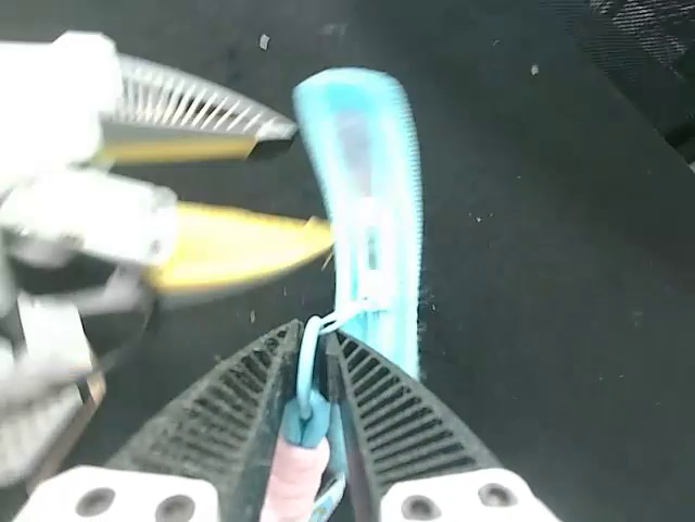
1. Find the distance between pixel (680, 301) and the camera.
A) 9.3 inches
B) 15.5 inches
B
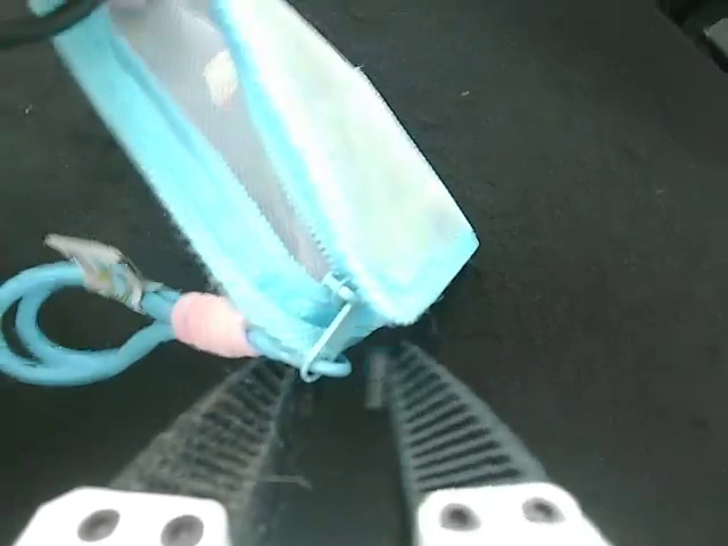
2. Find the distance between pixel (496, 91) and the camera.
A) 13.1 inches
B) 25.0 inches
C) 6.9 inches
A
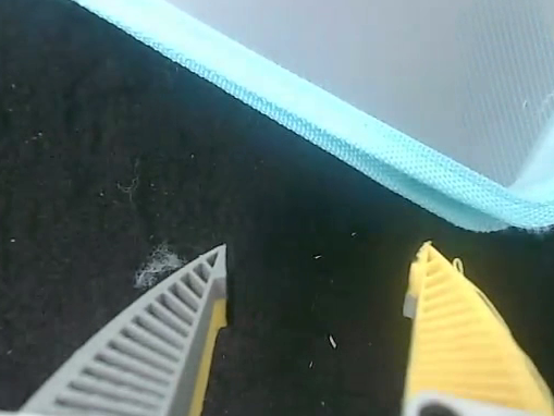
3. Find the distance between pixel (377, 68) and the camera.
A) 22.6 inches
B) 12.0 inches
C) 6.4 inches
C
